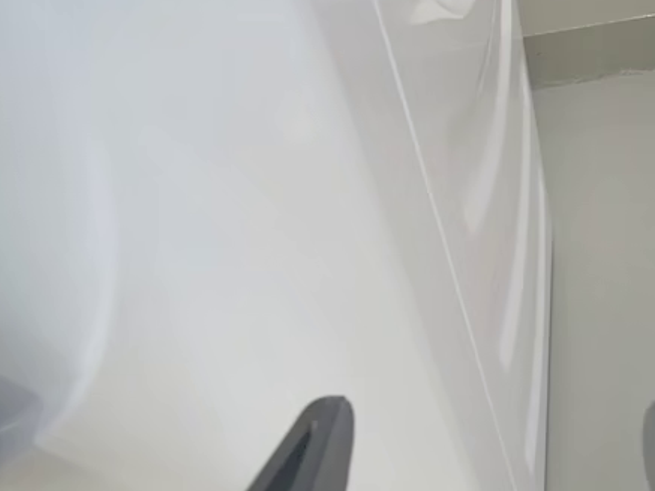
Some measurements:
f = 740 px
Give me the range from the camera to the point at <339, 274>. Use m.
Roughly 0.224 m from the viewpoint.

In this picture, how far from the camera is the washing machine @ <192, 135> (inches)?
Approximately 8.1 in.

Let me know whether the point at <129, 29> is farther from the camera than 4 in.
yes

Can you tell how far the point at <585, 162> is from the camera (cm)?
About 76.3 cm.

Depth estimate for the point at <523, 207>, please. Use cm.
Estimated at 49.8 cm.

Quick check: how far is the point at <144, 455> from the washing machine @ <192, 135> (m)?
About 0.159 m, straight-line.

